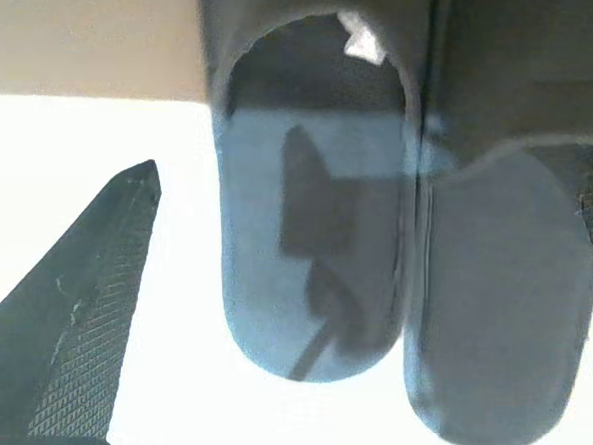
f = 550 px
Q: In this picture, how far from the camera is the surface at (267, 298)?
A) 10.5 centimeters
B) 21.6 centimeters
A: B) 21.6 centimeters
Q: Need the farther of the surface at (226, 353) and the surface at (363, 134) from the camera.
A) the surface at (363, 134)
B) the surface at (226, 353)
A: B) the surface at (226, 353)
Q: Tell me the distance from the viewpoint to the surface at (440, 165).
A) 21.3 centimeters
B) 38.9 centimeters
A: A) 21.3 centimeters
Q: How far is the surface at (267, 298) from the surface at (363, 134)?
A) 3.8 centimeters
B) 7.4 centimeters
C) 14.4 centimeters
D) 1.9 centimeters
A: B) 7.4 centimeters
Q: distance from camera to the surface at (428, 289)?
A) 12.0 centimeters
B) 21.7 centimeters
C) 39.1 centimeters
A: B) 21.7 centimeters
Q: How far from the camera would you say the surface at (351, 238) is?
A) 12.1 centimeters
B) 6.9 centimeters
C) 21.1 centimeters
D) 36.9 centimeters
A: C) 21.1 centimeters
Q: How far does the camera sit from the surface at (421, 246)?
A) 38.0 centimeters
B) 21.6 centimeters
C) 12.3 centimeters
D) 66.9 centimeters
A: B) 21.6 centimeters
